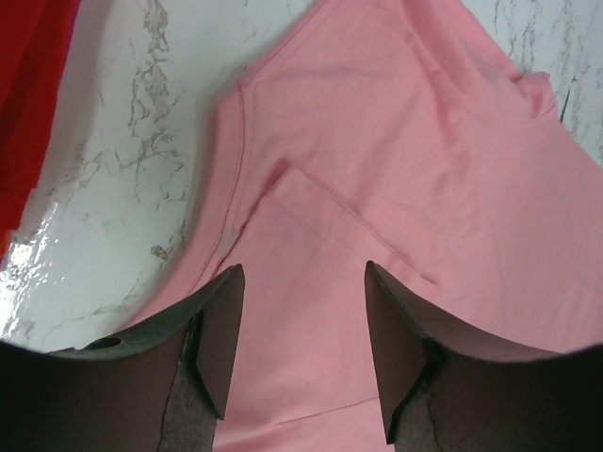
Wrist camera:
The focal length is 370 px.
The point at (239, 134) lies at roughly 19.8 centimetres from the camera.
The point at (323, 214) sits 23.8 centimetres from the camera.
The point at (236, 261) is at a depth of 21.6 centimetres.
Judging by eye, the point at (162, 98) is 18.7 centimetres from the camera.
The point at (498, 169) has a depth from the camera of 30.5 centimetres.
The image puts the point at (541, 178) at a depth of 33.3 centimetres.
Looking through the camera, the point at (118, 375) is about 5.1 centimetres away.
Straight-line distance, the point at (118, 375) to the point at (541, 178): 37.6 centimetres.
